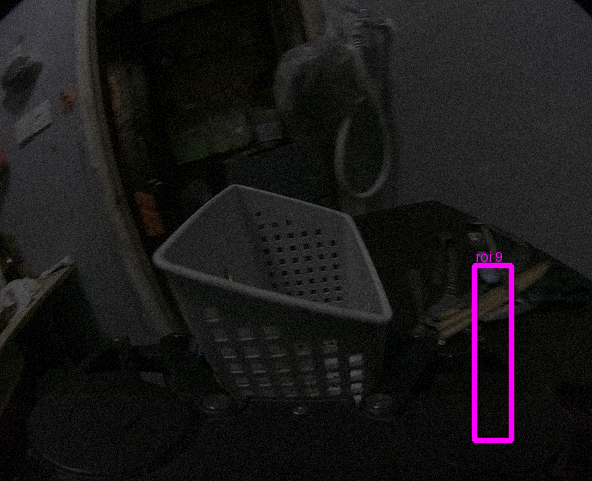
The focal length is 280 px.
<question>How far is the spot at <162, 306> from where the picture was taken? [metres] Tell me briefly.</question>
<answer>Estimated at 0.908 m.</answer>
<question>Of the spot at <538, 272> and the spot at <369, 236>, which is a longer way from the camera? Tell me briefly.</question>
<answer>Farther: the spot at <369, 236></answer>
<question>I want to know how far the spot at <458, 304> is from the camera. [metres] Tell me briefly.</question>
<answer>Somewhere near 0.274 m.</answer>
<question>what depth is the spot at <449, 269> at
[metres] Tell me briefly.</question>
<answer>Roughly 0.345 m.</answer>
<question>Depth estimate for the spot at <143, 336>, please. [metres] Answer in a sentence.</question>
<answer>It's about 0.887 m away.</answer>
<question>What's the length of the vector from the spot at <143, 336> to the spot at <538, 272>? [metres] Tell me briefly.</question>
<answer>1.141 m or so.</answer>
